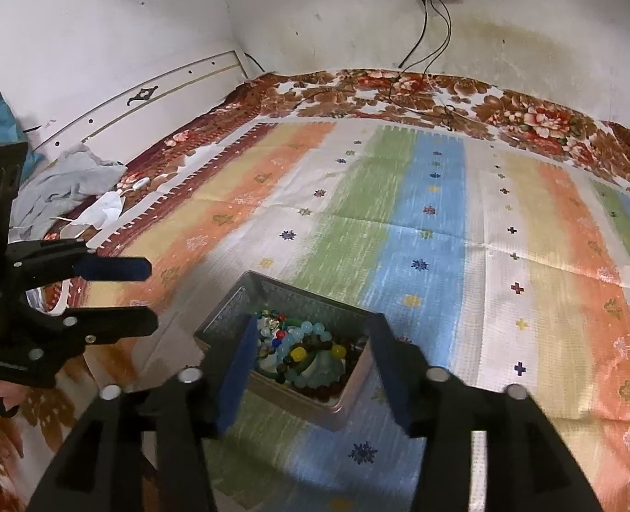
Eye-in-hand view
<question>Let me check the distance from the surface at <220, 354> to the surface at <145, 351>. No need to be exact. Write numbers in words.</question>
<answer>two hundred sixty-six millimetres</answer>
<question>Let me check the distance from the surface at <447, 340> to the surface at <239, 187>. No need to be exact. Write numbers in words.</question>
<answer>four hundred fifty-three millimetres</answer>
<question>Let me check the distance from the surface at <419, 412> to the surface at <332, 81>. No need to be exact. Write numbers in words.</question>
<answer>one thousand one hundred ninety-three millimetres</answer>
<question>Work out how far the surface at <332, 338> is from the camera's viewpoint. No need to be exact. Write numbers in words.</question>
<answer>two hundred sixty-nine millimetres</answer>
